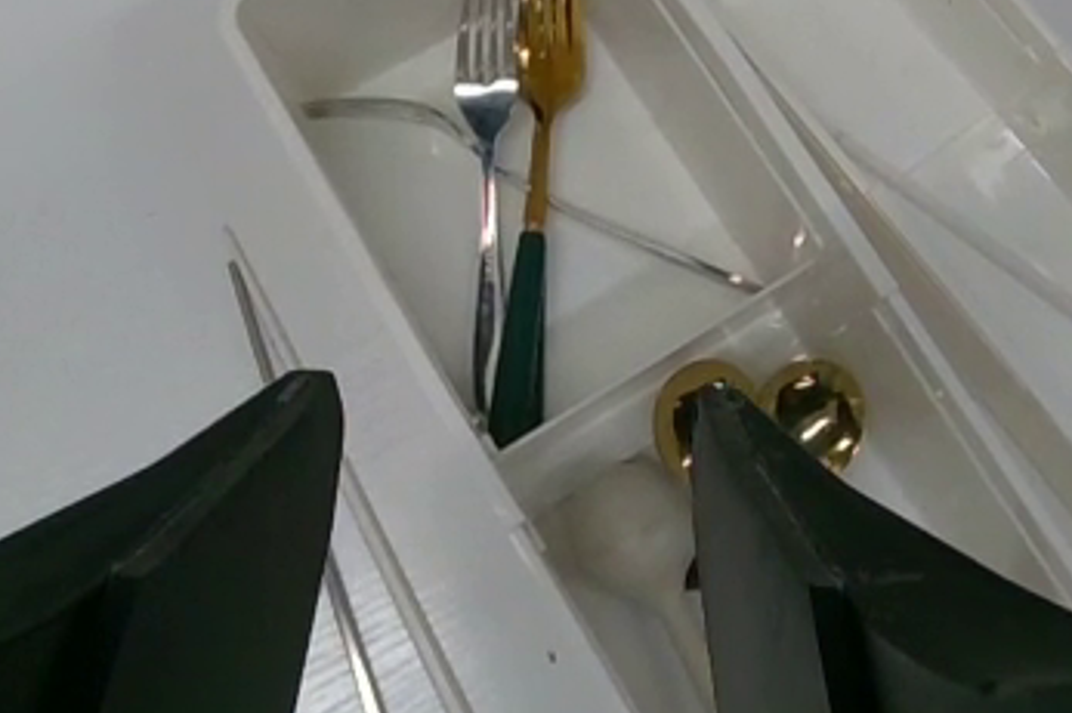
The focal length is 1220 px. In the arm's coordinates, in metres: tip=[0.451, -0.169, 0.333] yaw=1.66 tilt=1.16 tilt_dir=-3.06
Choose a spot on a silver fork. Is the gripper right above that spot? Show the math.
Silver fork: at (483, 50)
Going straight down, the gripper lands at: (513, 529)
Offset right in the picture ≈ -0.016 m
Offset up in the picture ≈ 0.184 m
Picture right, in the arm's axes = (cos(yaw), sin(yaw)) = (cos(1.66), sin(1.66)) = (-0.089, 0.996)
Picture up, in the arm's axes = (-sin(yaw), cos(yaw)) = (-0.996, -0.089)
Move = offset right × picture right + offset up × picture up = -0.016 × (-0.089, 0.996) + 0.184 × (-0.996, -0.089) = (-0.182, -0.032) m
Goal = tip + move = (0.451, -0.169) + (-0.182, -0.032) = (0.269, -0.201) m
Distance to move = √((-0.182)² + (-0.032)²) = 0.185 m
Lined up (within 0.02 m)? 0.185 ≥ 0.02, so no
